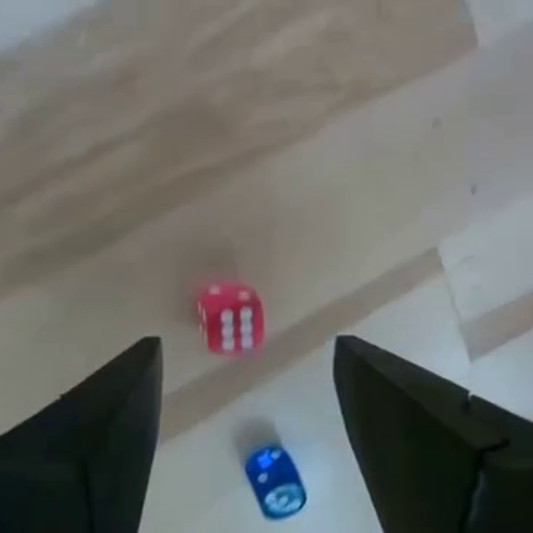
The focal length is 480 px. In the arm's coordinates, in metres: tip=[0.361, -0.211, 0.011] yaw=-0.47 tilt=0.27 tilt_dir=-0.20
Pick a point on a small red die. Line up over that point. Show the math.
Small red die: pixel (230, 320)
Where the gripper would land: (246, 344)
Error right in the picture ~ -0.005 m
Error up in the picture ~ 0.007 m
Picture right, in the arm's axes = (cos(yaw), sin(yaw)) = (cos(-0.47), sin(-0.47)) = (0.892, -0.453)
Picture up, in the arm's axes = (-sin(yaw), cos(yaw)) = (0.453, 0.892)
Move = error right * picture right + error up * picture up = -0.005 * (0.892, -0.453) + 0.007 * (0.453, 0.892) = (-0.001, 0.009) m
New position = tip + move = (0.361, -0.211) + (-0.001, 0.009) = (0.360, -0.202) m
Distance to move = sqrt((-0.001)**2 + 0.009**2) = 0.009 m
Lined up before the move (within 0.02 m)? 0.009 < 0.02, so yes
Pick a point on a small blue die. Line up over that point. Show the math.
Small blue die: pixel (273, 478)
Where the gripper would land: (246, 344)
Error right in the picture ~ 0.010 m
Error up in the picture ~ -0.044 m
Picture right, in the arm's axes = (cos(yaw), sin(yaw)) = (cos(-0.47), sin(-0.47)) = (0.892, -0.453)
Picture up, in the arm's axes = (-sin(yaw), cos(yaw)) = (0.453, 0.892)
Move = error right * picture right + error up * picture up = 0.010 * (0.892, -0.453) + (-0.044) * (0.453, 0.892) = (-0.011, -0.044) m
New position = tip + move = (0.361, -0.211) + (-0.011, -0.044) = (0.350, -0.255) m
Distance to move = sqrt((-0.011)**2 + (-0.044)**2) = 0.045 m
Lined up before the move (within 0.02 m)? 0.045 >= 0.02, so no
